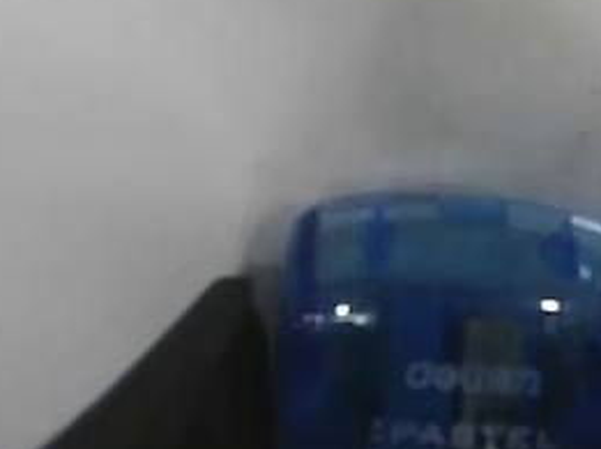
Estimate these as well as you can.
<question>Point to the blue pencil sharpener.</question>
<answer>(457, 445)</answer>
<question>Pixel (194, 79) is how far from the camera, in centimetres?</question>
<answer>Approx. 12.1 centimetres</answer>
